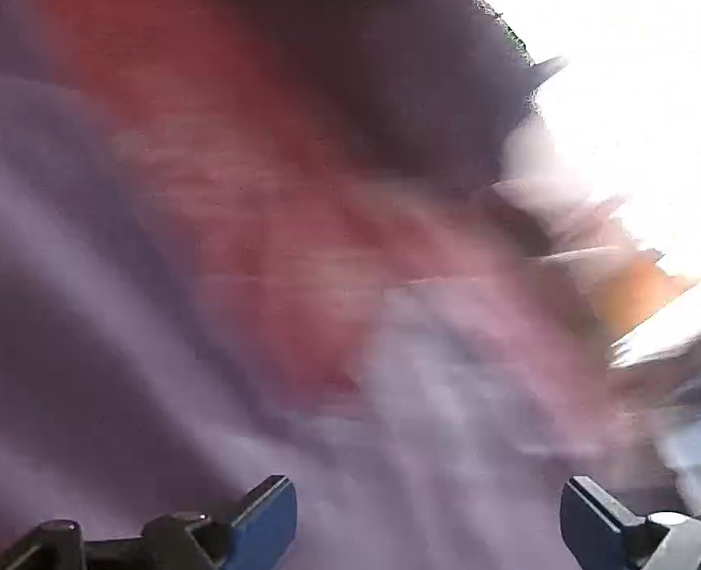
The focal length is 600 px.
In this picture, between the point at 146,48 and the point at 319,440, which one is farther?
the point at 146,48

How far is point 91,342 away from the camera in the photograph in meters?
0.16

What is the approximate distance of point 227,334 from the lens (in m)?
0.22

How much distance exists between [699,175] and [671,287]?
2.515ft

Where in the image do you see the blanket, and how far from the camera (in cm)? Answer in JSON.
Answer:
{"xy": [234, 155], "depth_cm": 34.3}

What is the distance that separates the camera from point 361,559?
0.19m

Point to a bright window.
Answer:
(652, 115)

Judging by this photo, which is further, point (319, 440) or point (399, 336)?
point (399, 336)

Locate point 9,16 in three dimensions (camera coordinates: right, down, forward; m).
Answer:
(-0.160, -0.126, 0.223)

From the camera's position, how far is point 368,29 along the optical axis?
0.58 meters

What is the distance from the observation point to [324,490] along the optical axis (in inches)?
7.87

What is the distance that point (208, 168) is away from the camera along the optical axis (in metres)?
0.30

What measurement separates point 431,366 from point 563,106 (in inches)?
134.39

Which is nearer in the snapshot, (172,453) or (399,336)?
(172,453)

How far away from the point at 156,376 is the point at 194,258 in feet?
0.25

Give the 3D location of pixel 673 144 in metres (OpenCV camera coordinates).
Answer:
(1.927, -0.906, 3.203)

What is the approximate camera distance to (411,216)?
1.875ft

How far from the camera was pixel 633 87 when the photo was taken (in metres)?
3.16

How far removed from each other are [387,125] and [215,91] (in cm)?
25.4
